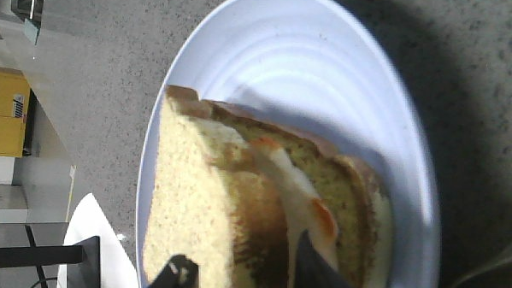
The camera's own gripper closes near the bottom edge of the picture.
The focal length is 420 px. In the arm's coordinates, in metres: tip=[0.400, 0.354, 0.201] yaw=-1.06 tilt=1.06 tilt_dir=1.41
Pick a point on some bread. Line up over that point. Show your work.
Bread: pixel (222, 212)
Where the gripper would land: (246, 284)
Error right in the picture ≈ 0.000 m
Error up in the picture ≈ 0.019 m
Picture right, in the arm's axes = (cos(yaw), sin(yaw)) = (cos(-1.06), sin(-1.06)) = (0.489, -0.872)
Picture up, in the arm's axes = (-sin(yaw), cos(yaw)) = (0.872, 0.489)
Move = error right · picture right + error up · picture up = 0.000 · (0.489, -0.872) + 0.019 · (0.872, 0.489) = (0.017, 0.009) m
Goal = tip + move = (0.400, 0.354) + (0.017, 0.009) = (0.417, 0.363) m
Length of the move = √(0.017² + 0.009²) = 0.019 m
Already lined up (within 0.02 m)? 0.019 < 0.02, so yes
